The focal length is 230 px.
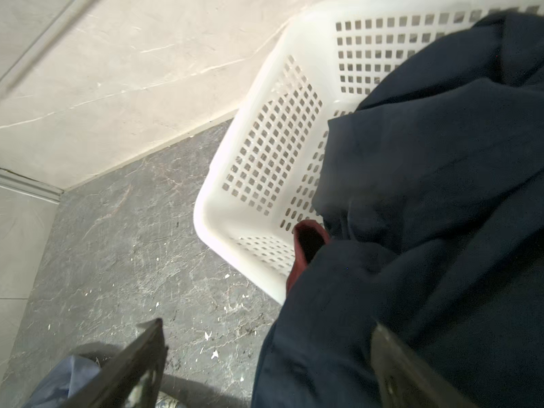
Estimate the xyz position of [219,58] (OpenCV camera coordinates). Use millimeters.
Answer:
(-80, -206, 346)

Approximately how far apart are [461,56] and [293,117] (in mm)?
164

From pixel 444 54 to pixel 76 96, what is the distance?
53.7cm

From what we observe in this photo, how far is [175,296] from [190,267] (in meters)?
0.05

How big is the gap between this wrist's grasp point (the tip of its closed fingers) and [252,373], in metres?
0.21

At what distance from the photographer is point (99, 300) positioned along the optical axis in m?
0.43

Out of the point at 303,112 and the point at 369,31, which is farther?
the point at 303,112

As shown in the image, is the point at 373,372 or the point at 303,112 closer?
the point at 373,372

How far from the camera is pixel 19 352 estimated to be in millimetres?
502

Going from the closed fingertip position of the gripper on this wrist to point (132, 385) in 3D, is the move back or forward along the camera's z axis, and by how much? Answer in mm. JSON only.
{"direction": "back", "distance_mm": 28}

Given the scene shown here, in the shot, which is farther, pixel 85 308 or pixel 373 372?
pixel 85 308

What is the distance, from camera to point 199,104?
0.42 m

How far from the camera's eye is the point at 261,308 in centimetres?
28.2

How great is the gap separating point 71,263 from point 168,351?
14.62 inches

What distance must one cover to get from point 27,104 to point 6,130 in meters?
0.13

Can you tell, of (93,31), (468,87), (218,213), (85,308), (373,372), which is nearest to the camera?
(373,372)

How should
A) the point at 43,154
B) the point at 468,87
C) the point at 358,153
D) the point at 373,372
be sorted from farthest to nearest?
the point at 43,154 → the point at 358,153 → the point at 468,87 → the point at 373,372

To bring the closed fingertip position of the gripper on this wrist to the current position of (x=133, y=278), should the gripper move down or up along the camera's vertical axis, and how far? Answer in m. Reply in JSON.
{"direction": "down", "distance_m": 0.073}

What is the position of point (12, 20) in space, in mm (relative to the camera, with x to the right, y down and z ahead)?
(-341, -227, 298)

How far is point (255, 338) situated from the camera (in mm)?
273

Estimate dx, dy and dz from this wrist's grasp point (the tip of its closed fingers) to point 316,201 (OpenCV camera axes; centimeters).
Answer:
(5.1, -5.2, 16.2)

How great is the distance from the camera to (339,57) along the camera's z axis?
27.6 cm

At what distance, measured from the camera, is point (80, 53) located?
0.34 m

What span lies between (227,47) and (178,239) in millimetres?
290

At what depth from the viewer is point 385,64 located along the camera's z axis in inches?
9.99

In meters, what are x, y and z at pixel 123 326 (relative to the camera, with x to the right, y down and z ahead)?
(-0.246, 0.191, 0.378)

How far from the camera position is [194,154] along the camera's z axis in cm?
43.3
